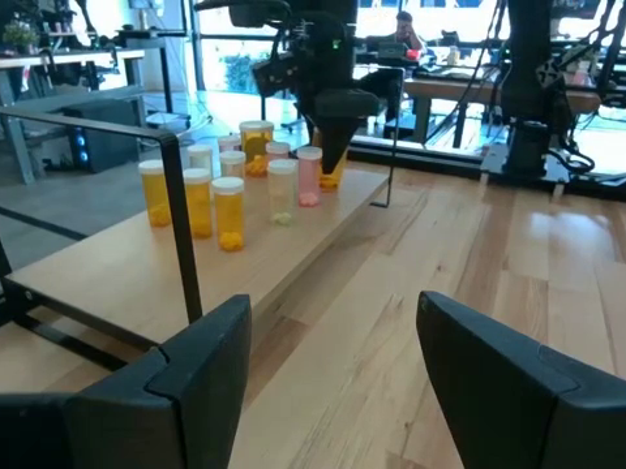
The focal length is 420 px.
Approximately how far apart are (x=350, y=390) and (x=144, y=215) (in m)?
0.281

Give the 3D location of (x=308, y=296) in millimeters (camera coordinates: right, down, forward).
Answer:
(-5, 58, 394)

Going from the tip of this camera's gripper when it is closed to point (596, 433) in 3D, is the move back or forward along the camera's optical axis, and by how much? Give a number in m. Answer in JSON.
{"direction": "back", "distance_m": 0.058}

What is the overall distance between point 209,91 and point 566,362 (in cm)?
442.7

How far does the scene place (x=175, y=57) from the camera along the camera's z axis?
3959mm

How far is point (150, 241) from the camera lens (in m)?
0.387

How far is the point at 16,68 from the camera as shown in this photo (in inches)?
116.50

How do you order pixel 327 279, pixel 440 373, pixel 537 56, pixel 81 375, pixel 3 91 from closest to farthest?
pixel 440 373 < pixel 81 375 < pixel 327 279 < pixel 537 56 < pixel 3 91

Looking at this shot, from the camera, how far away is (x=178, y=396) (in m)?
0.058

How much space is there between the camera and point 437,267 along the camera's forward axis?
448mm

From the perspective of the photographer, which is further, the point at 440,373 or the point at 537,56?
the point at 537,56

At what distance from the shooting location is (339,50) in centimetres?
42.9

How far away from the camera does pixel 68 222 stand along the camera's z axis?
8.106 ft

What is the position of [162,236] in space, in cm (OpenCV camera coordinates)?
(-14.4, 0.2, 39.6)

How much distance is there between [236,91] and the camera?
410.9 cm

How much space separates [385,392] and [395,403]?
0.011 m

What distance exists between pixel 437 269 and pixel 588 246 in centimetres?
19.9

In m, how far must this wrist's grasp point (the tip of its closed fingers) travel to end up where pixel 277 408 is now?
0.195

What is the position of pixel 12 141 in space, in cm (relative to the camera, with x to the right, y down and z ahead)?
(-222.6, -69.0, 300.8)

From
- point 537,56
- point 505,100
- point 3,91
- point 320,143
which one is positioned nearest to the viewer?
point 320,143

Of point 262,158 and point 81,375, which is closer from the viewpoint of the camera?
point 81,375

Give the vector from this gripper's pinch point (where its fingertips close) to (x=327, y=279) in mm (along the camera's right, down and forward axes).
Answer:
(9, 25, 314)

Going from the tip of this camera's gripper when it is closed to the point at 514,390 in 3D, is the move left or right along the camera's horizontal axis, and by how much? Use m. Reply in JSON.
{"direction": "right", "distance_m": 0.027}

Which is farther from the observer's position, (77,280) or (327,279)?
(327,279)

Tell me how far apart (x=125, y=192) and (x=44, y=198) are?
0.532 m

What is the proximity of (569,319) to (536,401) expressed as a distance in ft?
1.204

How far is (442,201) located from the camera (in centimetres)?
61.5
